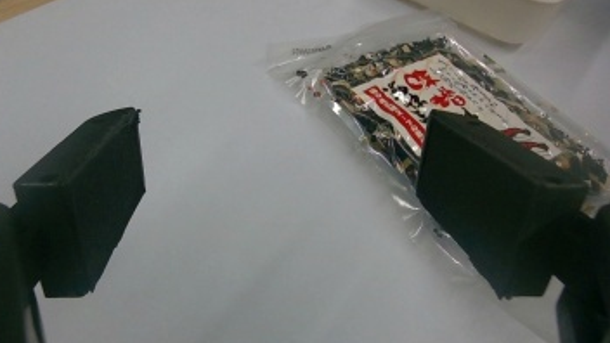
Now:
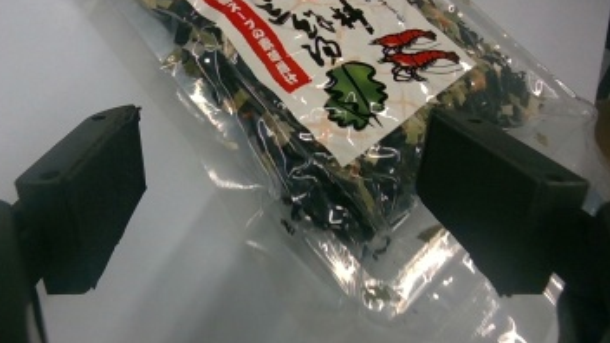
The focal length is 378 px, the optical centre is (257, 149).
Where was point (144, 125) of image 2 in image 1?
[349, 175]
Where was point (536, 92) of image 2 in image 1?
out of view
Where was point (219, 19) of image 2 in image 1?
[390, 119]
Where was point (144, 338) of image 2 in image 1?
[360, 281]
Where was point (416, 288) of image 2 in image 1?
hidden
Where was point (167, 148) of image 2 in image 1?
[362, 188]
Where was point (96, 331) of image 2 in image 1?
[335, 274]
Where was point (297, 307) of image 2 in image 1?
[443, 281]
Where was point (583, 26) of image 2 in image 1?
out of view
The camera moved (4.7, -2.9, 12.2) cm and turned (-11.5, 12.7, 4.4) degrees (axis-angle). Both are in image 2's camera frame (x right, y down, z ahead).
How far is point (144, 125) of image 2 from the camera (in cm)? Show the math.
Same point in image 1: (349, 175)
Lens distortion: small
With the camera's turn undone = (349, 175) rotated by (11.5, -12.7, -4.4) degrees = (262, 95)
Shift in x = 262 − 144 = 118 px
Pixels from centre = 262 − 257 = 5 px
Depth = (focal length × move right − pixels from centre × move ahead) / shift = (378 × 4.7 − 5 × 12.2) / 118 = (1776.6 − 61) / 118 = 1715.6 / 118 = 14.5 cm
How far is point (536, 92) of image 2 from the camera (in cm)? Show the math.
Same point in image 1: out of view, so can't triangulate
Depth by eye ≈ 18.2 cm
